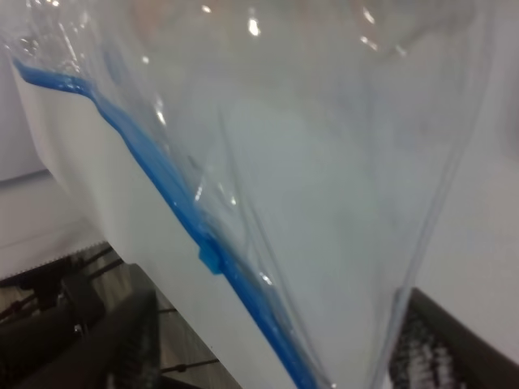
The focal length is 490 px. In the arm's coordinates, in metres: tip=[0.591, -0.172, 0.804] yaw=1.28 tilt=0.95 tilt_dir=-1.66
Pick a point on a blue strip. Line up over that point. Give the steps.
Blue strip: at (110, 113)
Where the gripper would land: (454, 215)
Offset right in the picture ≈ -0.310 m
Offset up in the picture ≈ -0.074 m, after correcting for the viewing angle (in raw pixels, the point is above the landing spot)
Picture right, in the arm's axes = (cos(yaw), sin(yaw)) = (cos(1.28), sin(1.28)) = (0.287, 0.958)
Picture up, in the arm's axes = (-sin(yaw), cos(yaw)) = (-0.958, 0.287)
Move = offset right × picture right + offset up × picture up = -0.310 × (0.287, 0.958) + (-0.074) × (-0.958, 0.287) = (-0.018, -0.318) m
New position = tip + move = (0.591, -0.172) + (-0.018, -0.318) = (0.573, -0.490) m
Distance to move = √((-0.018)² + (-0.318)²) = 0.319 m
Lined up before the move (within 0.02 m)? 0.319 ≥ 0.02, so no
